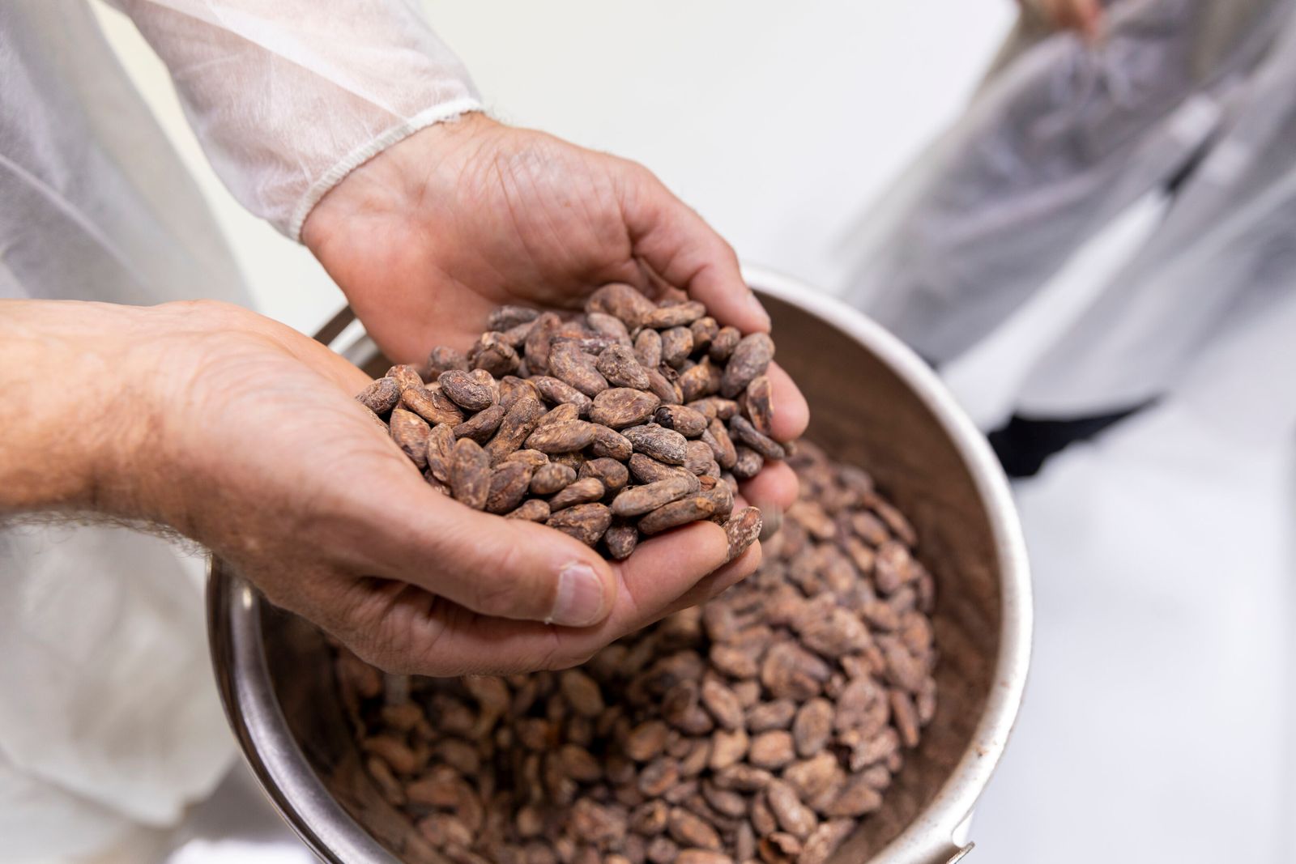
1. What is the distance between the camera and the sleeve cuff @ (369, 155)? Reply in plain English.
Its depth is about 356 mm.
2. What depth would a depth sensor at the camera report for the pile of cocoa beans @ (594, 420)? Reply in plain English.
The depth is 316 mm.
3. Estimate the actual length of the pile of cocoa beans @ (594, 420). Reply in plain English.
around 116 mm
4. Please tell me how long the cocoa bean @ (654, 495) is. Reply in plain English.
24 mm or so.
